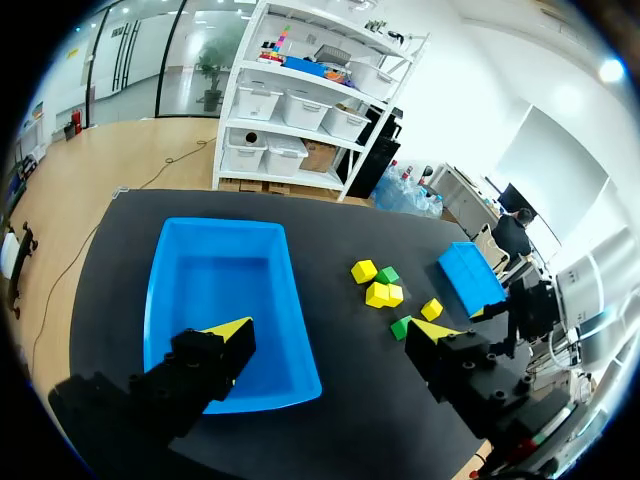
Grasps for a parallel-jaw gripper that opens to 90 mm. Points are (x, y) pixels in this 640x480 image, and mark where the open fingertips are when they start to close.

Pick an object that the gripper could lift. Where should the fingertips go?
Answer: [[420, 303], [436, 319]]

